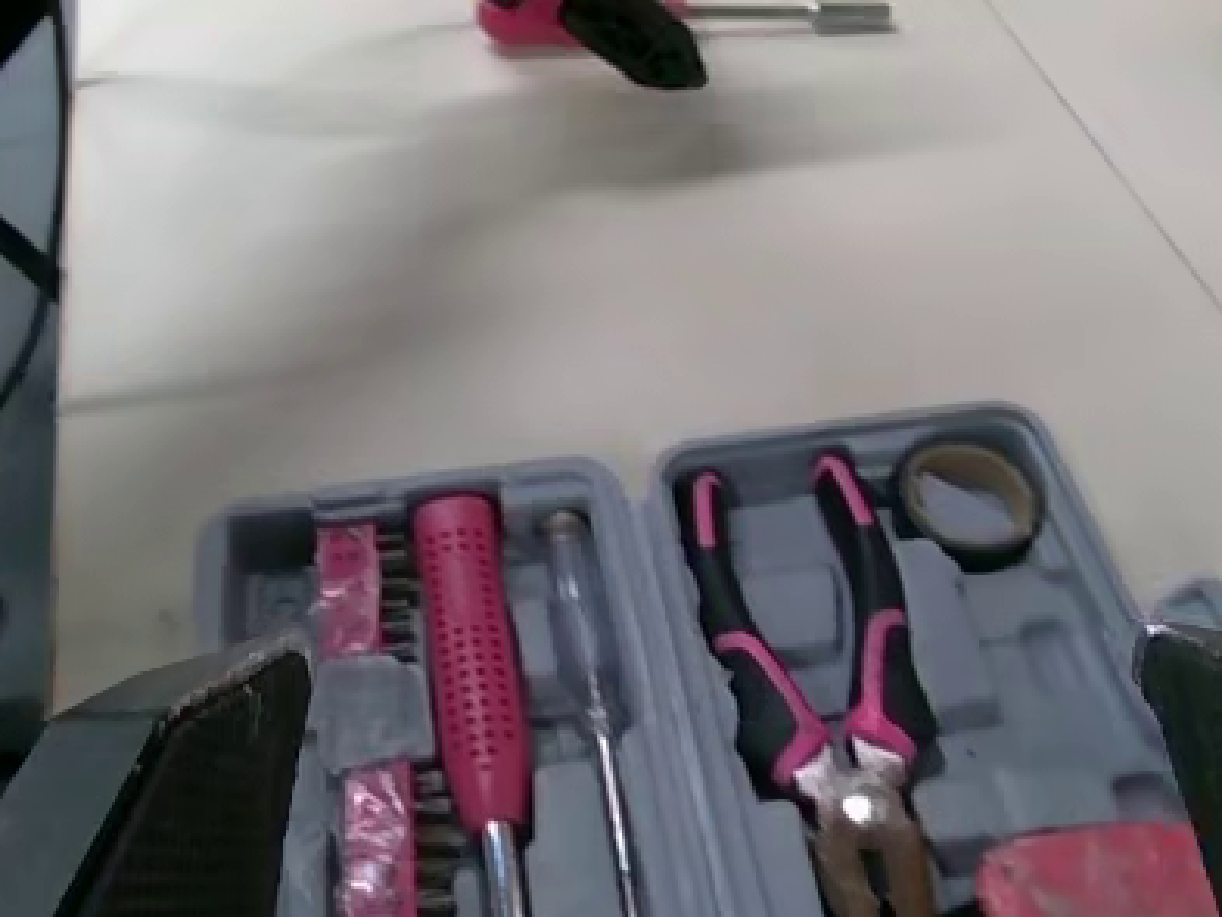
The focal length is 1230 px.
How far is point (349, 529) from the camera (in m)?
0.349
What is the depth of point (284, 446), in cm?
38.4
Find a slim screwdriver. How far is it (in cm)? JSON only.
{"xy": [583, 648], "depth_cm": 32.8}
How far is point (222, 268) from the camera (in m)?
0.433
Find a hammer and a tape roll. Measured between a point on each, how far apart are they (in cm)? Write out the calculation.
Hammer: at (477, 756), depth ~ 30.4 cm
Tape roll: at (968, 486), depth ~ 36.4 cm
Offset in the image plane ~ 15.7 cm
Depth offset = 36.4 - 30.4 = 6.0 cm
Total distance = sqrt(offset in the image plane**2 + depth offset**2) = sqrt(15.7**2 + 6.0**2) = 16.8 cm
